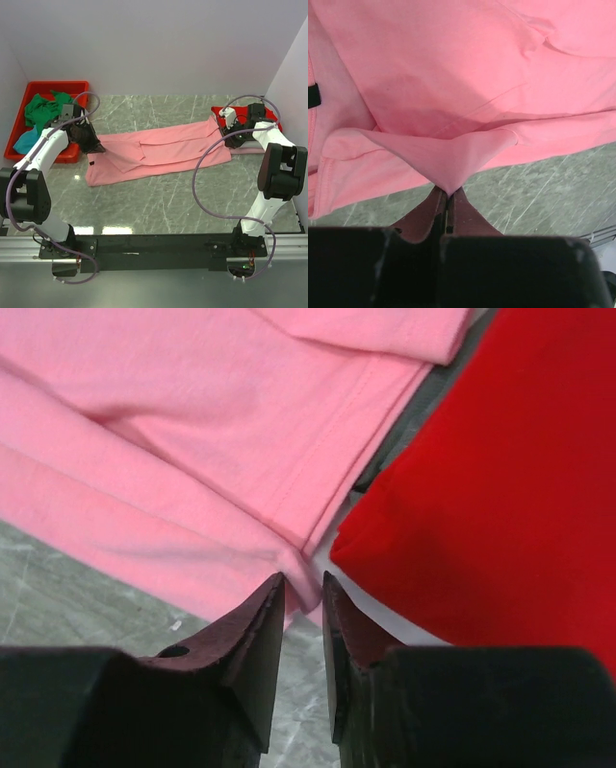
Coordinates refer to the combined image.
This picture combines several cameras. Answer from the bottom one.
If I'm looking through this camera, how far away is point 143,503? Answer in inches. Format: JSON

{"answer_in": 6.6}

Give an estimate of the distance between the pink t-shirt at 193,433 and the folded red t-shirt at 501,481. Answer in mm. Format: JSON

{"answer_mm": 134}

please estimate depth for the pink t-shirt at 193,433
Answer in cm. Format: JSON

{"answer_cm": 17.7}

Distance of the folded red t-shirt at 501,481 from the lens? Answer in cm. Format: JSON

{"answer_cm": 11.0}

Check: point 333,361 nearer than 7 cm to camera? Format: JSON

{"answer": false}

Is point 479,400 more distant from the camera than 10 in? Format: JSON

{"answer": false}

